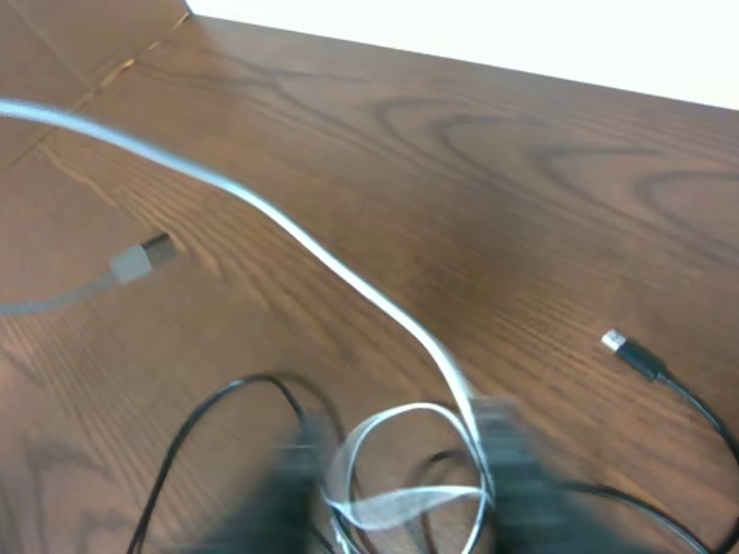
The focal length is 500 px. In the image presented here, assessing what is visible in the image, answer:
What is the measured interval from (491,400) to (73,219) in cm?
56.2

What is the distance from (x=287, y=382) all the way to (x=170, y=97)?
0.521 metres

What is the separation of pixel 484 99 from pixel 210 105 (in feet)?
1.237

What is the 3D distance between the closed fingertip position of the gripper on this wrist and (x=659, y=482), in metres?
0.262

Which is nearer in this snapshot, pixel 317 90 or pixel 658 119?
pixel 658 119

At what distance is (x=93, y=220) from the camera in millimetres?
616

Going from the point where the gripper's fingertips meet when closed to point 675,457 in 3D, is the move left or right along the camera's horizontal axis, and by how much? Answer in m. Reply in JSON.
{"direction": "right", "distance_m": 0.176}

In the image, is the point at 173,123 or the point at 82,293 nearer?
the point at 82,293

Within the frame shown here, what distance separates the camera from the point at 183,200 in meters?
0.579

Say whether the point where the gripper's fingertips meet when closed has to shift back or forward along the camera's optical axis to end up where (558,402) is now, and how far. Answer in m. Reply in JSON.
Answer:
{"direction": "forward", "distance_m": 0.229}

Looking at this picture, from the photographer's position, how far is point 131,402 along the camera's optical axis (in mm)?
443

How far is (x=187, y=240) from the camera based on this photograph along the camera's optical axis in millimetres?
538

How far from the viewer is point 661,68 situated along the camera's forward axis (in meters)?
0.415

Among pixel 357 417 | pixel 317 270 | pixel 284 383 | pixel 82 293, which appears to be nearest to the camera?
pixel 357 417

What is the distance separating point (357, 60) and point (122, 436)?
1.604ft

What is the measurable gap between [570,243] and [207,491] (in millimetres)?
333

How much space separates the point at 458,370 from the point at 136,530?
26.6 cm

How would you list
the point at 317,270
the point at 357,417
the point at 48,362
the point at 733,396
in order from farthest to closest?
the point at 48,362 > the point at 317,270 > the point at 357,417 > the point at 733,396

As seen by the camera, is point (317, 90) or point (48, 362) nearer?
point (48, 362)

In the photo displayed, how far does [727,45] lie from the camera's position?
0.368m

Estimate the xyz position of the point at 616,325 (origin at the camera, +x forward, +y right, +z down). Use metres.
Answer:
(0.338, 0.171, 0.034)

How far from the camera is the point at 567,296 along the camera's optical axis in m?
0.362

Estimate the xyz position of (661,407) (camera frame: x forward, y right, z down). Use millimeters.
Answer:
(302, 181, 81)

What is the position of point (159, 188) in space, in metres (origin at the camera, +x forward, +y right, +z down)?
(0.609, -0.252, -0.106)

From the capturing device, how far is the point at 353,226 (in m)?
0.470

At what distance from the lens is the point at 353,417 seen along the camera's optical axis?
367mm

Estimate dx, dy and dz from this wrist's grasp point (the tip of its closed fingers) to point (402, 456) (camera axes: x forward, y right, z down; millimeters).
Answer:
(244, 19, 88)
